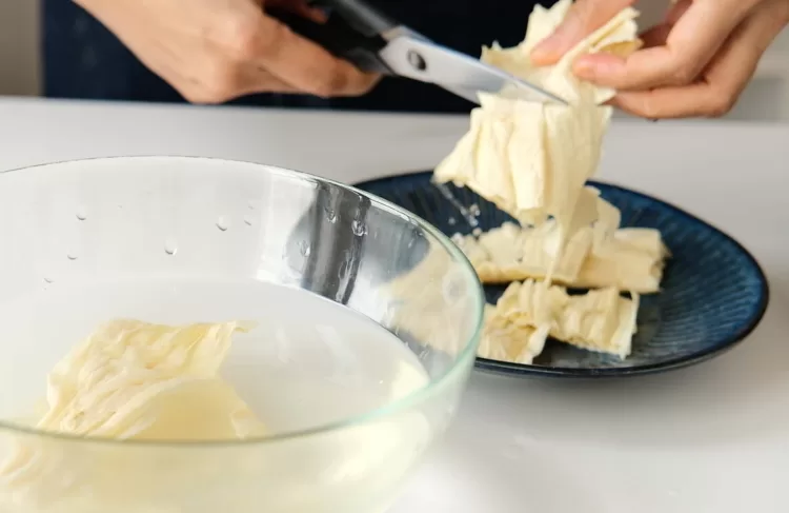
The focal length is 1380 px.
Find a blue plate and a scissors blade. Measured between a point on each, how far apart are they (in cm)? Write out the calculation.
Blue plate: pixel (666, 317), depth ~ 63.5 cm
Scissors blade: pixel (452, 67), depth ~ 65.2 cm
Gap across the image ~ 15.2 cm
Depth gap = 65.2 - 63.5 = 1.7 cm
Distance = sqrt(gap across the image**2 + depth gap**2) = sqrt(15.2**2 + 1.7**2) = 15.3 cm
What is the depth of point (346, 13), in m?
0.693
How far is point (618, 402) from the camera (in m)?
0.571
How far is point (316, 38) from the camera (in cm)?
73.2
